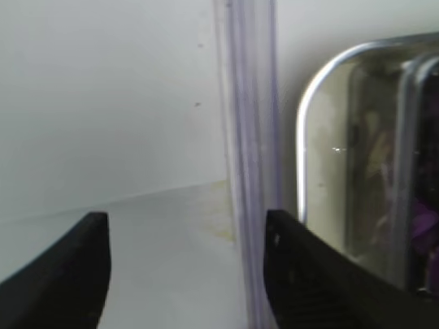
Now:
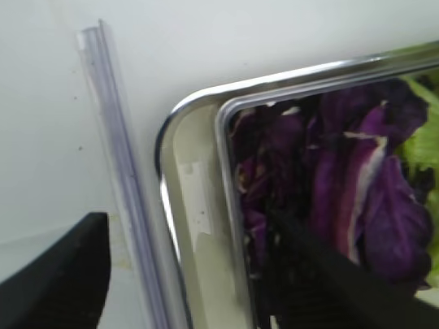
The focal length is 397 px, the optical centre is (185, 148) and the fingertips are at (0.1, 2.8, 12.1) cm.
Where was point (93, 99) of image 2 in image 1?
[220, 49]
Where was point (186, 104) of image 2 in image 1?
[350, 56]
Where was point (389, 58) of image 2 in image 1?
out of view
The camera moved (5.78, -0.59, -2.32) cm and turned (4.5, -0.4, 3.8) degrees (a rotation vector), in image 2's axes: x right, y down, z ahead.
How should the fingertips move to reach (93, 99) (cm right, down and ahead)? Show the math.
Same point in image 1: (220, 49)
Lens distortion: small
Without the rotation = (220, 49) rotated by (-4.5, 0.4, -3.8) degrees = (217, 79)
Shift in x = 217 - 93 = 124 px
Pixels from centre = 217 - 185 = 32 px
Depth = (focal length * move right - pixels from centre * move ahead) / shift = (397 * 5.78 - 32 * (-2.32)) / 124 = (2294.66 - (-74.24)) / 124 = 2368.9 / 124 = 19.1 cm
Right of the camera = (x - centre x) * depth / focal length = (93 - 185) * 19.1 / 397 = -4.4 cm
Down from the camera = (y - centre y) * depth / focal length = (99 - 148) * 19.1 / 397 = -2.4 cm
From the fingertips = (right, down, depth) - fingertips = (-4.4, -2.4, 19.1) - (0.1, 2.8, 12.1) = (-4.5, -5.2, 7.0) cm
If I closed now, would that point be between the fingertips? no
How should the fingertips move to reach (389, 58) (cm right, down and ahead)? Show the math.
Same point in image 1: out of view, so can't triangulate
Depth: about 18.1 cm
Right of the camera = (x - centre x) * depth / focal length = (389 - 185) * 18.1 / 397 = 9.3 cm
Down from the camera = (y - centre y) * depth / focal length = (58 - 148) * 18.1 / 397 = -4.1 cm
From the fingertips = (right, down, depth) - fingertips = (9.3, -4.1, 18.1) - (0.1, 2.8, 12.1) = (9.2, -6.9, 6.0) cm
If I closed now, would that point be between the fingertips? no
